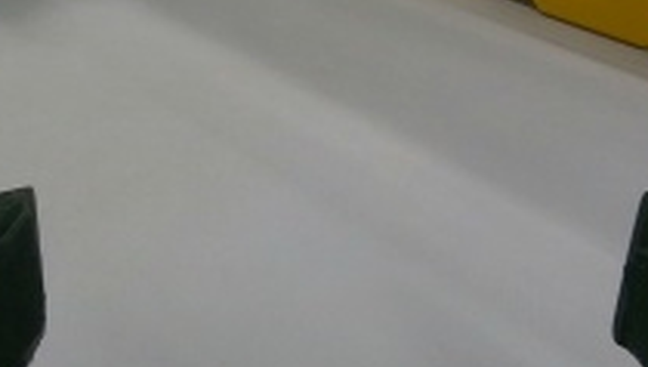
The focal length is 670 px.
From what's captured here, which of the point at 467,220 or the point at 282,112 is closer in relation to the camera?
the point at 467,220

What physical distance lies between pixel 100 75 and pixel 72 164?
0.189 feet

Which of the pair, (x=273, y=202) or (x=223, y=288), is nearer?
(x=223, y=288)

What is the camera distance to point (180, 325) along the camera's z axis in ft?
0.623

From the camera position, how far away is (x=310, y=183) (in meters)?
0.235

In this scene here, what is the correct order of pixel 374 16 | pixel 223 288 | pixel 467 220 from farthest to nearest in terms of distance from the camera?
pixel 374 16 → pixel 467 220 → pixel 223 288

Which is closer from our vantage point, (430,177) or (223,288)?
(223,288)

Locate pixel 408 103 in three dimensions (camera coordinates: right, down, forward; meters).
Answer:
(0.033, -0.032, 0.271)

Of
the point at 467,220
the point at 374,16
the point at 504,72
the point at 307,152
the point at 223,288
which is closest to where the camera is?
the point at 223,288

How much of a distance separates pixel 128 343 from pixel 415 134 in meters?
0.131

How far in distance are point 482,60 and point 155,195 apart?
154 millimetres

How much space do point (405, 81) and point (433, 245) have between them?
9.0 cm

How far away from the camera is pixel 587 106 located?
0.273 meters

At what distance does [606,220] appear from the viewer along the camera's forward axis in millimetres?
227

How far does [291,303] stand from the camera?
0.197m

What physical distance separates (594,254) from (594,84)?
0.095 metres

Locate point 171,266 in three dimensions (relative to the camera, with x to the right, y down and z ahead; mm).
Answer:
(-48, 26, 205)

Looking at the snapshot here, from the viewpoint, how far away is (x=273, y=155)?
245 mm

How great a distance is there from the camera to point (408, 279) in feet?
0.675

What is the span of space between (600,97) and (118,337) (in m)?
0.207

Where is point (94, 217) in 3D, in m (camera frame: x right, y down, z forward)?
(-0.077, 0.011, 0.219)

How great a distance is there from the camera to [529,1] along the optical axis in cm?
33.5

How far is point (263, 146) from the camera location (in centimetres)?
24.9
